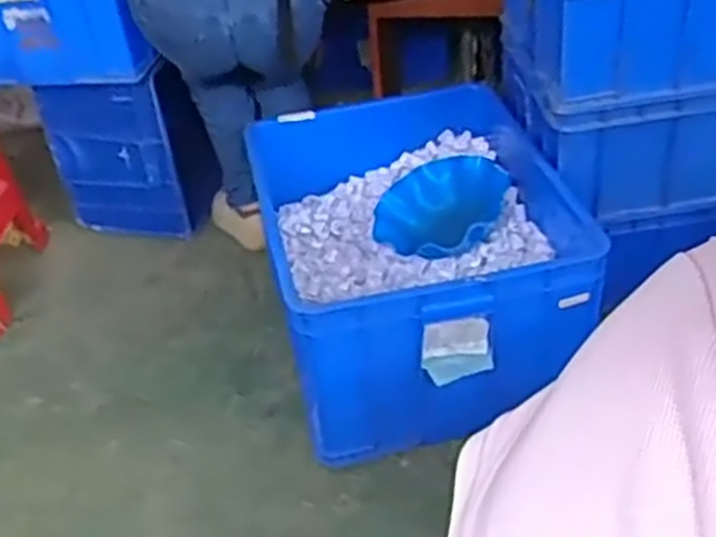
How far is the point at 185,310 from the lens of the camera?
71.76 inches

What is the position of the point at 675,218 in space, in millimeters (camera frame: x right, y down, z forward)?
(561, -89, 1556)

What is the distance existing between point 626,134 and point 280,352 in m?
0.762

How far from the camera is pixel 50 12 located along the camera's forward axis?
1628 mm

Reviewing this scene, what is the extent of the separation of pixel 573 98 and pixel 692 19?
0.209 m

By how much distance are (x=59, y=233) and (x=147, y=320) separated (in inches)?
16.22

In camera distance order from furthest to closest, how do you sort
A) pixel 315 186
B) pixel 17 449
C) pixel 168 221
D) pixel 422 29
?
pixel 422 29
pixel 168 221
pixel 315 186
pixel 17 449

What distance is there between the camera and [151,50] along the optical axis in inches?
65.27

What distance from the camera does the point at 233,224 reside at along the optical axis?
1.970 metres

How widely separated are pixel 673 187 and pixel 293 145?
69.8 centimetres

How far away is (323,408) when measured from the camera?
4.496 ft

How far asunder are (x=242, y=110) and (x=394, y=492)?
0.941 m

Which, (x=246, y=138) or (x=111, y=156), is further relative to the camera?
(x=111, y=156)

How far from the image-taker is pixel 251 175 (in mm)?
1695

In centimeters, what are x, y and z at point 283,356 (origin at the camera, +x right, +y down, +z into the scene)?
(-14.7, 17.2, 170.9)

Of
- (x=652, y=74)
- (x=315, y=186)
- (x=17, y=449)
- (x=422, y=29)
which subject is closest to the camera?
(x=652, y=74)

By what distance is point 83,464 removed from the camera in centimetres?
150.7

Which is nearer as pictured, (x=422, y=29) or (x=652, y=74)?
(x=652, y=74)

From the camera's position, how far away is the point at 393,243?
1560 millimetres

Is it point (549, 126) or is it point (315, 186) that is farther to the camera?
point (315, 186)

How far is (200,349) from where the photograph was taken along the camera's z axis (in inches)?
67.54

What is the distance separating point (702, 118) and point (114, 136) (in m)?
1.137

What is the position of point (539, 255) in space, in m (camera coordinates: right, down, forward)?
(0.307, -0.022, 1.489)
